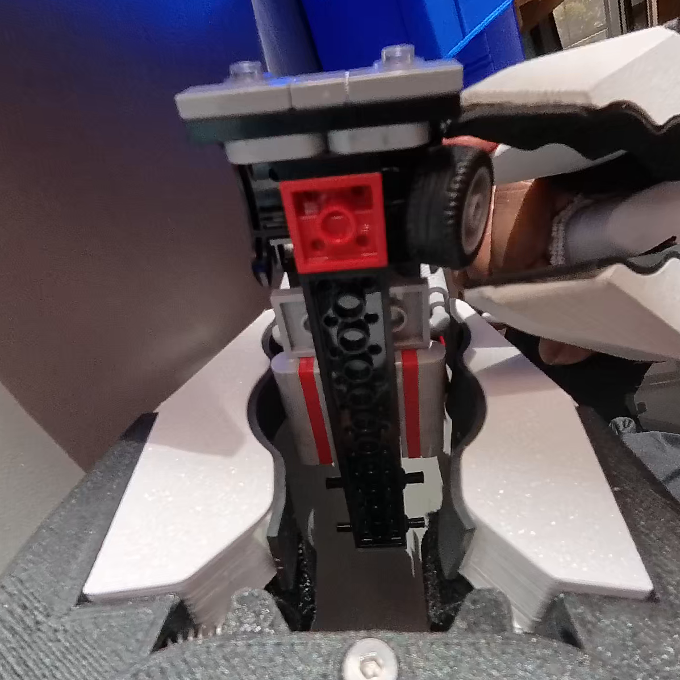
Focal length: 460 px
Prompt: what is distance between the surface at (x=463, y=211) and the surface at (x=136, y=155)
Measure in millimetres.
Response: 102

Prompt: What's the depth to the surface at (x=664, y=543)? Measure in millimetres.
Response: 63

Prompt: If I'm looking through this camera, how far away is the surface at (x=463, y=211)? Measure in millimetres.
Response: 72

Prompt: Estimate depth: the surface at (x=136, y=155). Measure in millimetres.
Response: 134

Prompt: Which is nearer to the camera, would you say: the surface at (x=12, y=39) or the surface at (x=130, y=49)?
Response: surface at (x=12, y=39)

